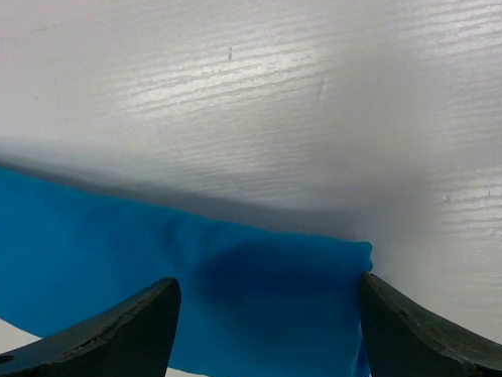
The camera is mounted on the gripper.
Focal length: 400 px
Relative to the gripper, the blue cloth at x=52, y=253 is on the left.
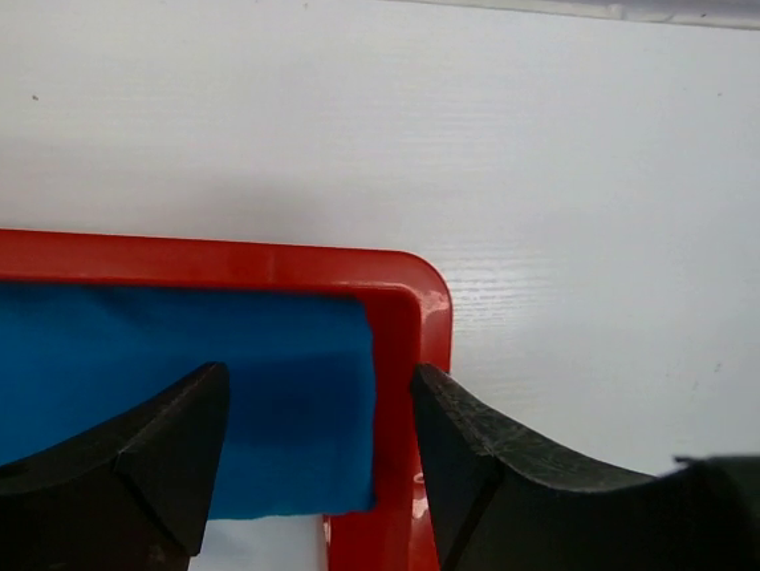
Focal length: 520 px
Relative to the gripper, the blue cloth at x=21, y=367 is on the left.
